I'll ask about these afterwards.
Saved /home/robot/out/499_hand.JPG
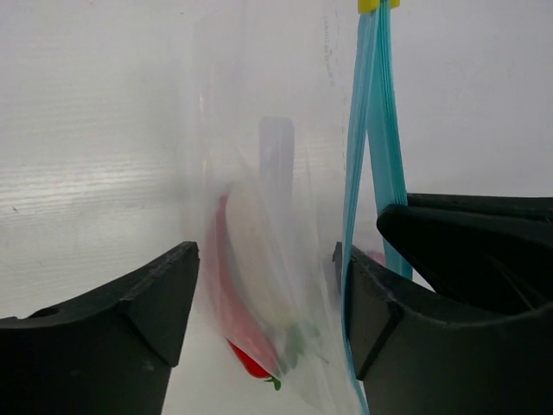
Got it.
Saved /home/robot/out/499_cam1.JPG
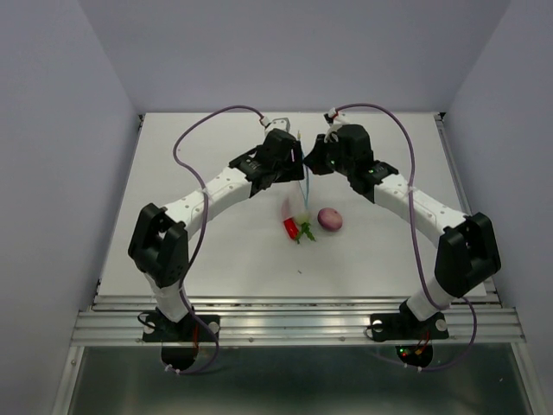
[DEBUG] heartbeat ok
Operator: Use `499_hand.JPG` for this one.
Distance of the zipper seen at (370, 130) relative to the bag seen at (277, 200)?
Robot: Around 194 millimeters.
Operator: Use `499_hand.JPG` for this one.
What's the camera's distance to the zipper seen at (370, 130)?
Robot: Around 118 millimeters.
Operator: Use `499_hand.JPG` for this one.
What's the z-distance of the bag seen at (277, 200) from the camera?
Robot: Around 309 millimeters.
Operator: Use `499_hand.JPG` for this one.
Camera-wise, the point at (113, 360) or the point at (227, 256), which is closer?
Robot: The point at (113, 360).
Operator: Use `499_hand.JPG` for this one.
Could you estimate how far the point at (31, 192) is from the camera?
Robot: Around 254 millimeters.
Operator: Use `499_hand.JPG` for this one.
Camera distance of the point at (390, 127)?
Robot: Around 114 millimeters.
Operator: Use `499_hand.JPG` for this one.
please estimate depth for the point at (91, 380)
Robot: Around 68 millimeters.
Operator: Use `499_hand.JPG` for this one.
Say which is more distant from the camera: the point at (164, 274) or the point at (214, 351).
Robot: The point at (214, 351).
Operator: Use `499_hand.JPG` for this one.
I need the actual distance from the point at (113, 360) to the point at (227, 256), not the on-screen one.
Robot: Around 219 millimeters.
